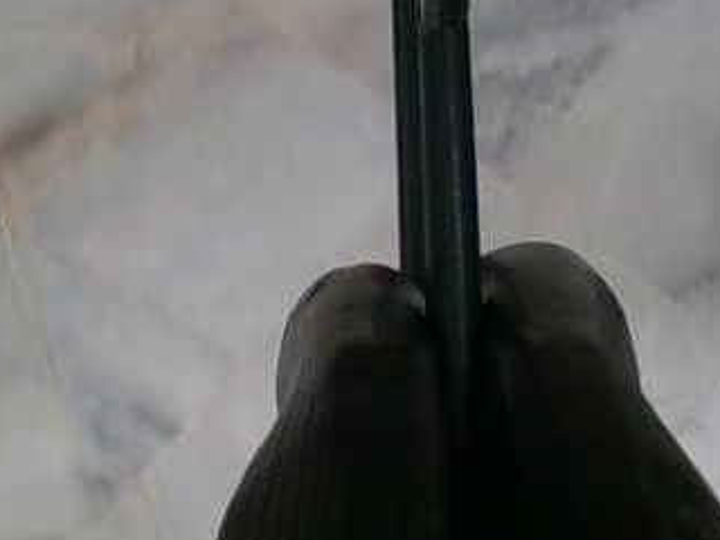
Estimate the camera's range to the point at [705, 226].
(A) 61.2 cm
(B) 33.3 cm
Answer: (A) 61.2 cm
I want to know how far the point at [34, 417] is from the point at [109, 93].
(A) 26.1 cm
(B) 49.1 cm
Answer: (A) 26.1 cm
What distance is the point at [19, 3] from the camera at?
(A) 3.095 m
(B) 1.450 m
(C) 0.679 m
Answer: (C) 0.679 m
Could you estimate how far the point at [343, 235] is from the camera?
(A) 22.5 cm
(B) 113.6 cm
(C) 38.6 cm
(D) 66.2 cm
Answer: (D) 66.2 cm
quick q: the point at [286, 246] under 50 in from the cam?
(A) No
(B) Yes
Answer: (B) Yes
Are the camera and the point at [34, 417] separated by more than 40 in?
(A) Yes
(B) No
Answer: (B) No
